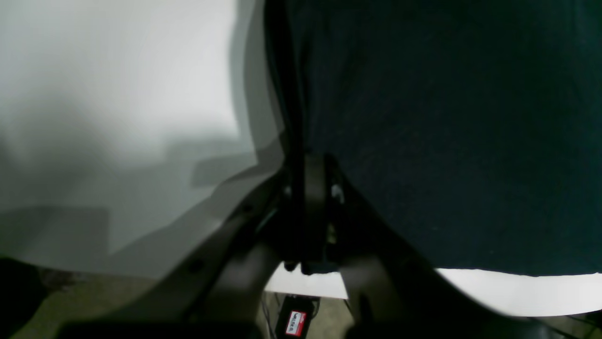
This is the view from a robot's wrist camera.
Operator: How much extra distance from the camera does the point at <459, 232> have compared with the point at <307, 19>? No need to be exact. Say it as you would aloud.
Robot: Four centimetres.
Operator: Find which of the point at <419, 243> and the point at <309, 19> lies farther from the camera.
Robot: The point at <419, 243>.
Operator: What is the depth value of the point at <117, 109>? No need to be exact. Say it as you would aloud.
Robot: Eleven centimetres.
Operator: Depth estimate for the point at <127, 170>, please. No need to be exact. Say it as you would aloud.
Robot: Eleven centimetres.
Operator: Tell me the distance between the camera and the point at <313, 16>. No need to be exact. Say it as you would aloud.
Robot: Eleven centimetres.
